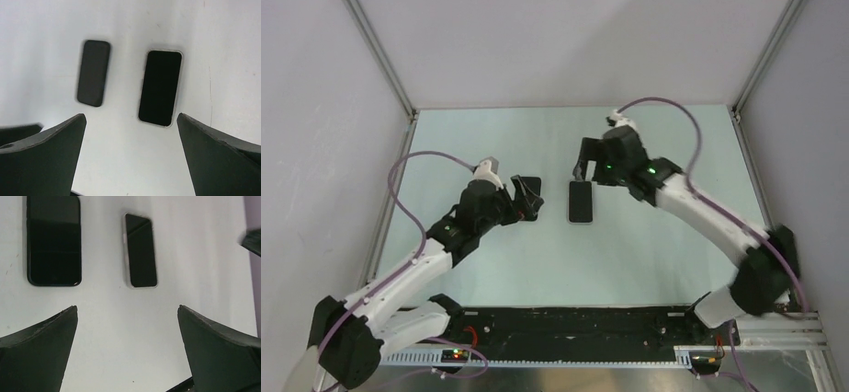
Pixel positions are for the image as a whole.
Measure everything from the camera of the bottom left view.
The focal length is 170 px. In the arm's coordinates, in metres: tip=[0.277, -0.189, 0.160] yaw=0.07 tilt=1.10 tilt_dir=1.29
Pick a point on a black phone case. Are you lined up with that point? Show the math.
Black phone case: pixel (53, 234)
Where the gripper would land if it went straight down: (75, 307)
Error right in the image ≈ -0.037 m
Error up in the image ≈ 0.107 m
Image right, in the arm's axes = (cos(yaw), sin(yaw)) = (cos(0.07), sin(0.07)) = (0.998, 0.070)
Image up, in the arm's axes = (-sin(yaw), cos(yaw)) = (-0.070, 0.998)
Move = error right * image right + error up * image up = -0.037 * (0.998, 0.070) + 0.107 * (-0.070, 0.998) = (-0.044, 0.104) m
Goal = tip + move = (0.277, -0.189) + (-0.044, 0.104) = (0.233, -0.085) m
Distance to move = sqrt((-0.044)^2 + 0.104^2) = 0.113 m
Lined up (within 0.02 m)? 0.113 >= 0.02, so no
